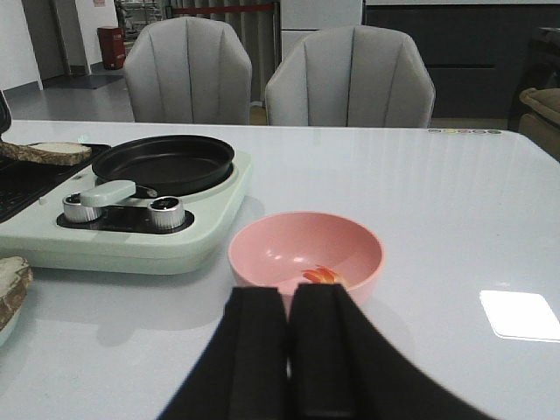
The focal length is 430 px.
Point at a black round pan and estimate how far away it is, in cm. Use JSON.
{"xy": [173, 165], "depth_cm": 55.4}
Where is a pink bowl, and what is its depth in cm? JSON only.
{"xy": [271, 251], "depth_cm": 41.4}
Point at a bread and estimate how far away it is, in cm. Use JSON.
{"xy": [16, 276], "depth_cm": 35.4}
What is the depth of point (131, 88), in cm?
163.4
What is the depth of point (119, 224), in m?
0.403
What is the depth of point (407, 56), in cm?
119.9
